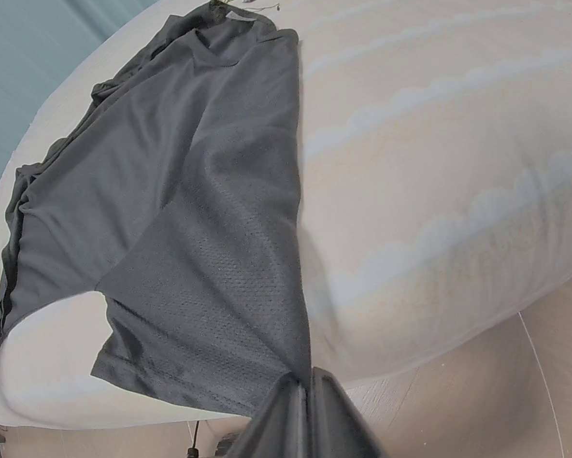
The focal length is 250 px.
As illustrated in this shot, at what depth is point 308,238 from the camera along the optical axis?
120mm

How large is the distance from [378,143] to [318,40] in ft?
0.457

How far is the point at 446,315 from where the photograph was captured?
0.312ft

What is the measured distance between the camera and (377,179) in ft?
0.391

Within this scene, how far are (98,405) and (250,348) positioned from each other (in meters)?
0.168

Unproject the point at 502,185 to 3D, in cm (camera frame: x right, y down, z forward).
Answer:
(10.5, -2.3, 9.6)

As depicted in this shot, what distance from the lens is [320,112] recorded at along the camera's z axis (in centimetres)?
15.1

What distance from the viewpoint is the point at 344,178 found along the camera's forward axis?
0.125 metres

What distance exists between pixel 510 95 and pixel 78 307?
0.345 m

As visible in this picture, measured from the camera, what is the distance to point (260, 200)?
11.8 cm

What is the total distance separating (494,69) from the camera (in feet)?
0.393

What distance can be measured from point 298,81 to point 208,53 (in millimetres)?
128

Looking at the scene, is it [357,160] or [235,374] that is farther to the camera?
[357,160]

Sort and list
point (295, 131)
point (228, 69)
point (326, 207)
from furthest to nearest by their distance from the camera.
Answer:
point (228, 69), point (295, 131), point (326, 207)

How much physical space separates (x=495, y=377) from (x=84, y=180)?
2.282ft

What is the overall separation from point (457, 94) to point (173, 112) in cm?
22.2

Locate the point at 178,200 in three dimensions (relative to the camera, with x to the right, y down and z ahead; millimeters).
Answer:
(-65, -18, 146)

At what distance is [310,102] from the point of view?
6.22 inches

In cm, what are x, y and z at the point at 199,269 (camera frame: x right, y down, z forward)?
(-4.4, 2.0, 12.2)

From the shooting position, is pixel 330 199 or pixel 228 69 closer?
pixel 330 199

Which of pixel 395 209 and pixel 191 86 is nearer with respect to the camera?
pixel 395 209

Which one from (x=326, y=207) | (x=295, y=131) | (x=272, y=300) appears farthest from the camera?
(x=295, y=131)

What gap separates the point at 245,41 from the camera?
22.7 centimetres
